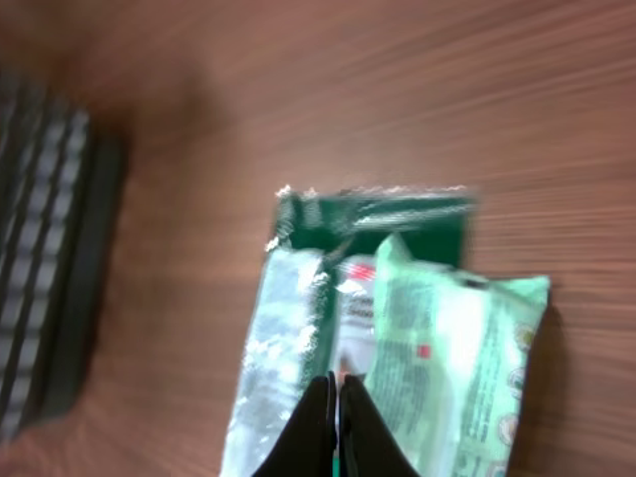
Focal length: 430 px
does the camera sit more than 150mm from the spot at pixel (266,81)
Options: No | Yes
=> Yes
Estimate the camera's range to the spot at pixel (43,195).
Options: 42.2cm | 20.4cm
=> 42.2cm
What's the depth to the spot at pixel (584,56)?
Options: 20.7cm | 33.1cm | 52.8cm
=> 20.7cm
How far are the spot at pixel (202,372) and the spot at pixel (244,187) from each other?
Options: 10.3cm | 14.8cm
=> 14.8cm
